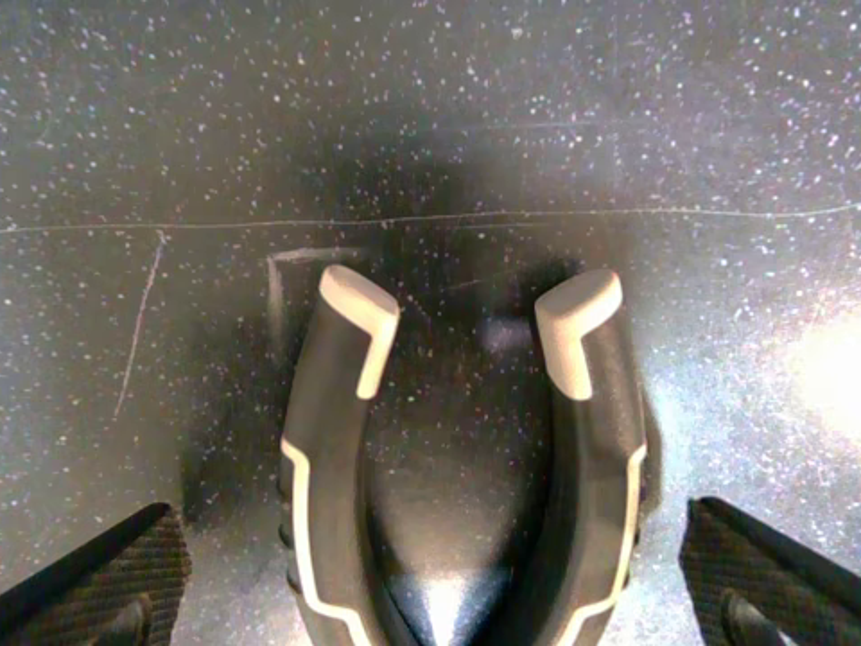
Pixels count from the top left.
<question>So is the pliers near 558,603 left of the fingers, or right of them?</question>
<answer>Right</answer>
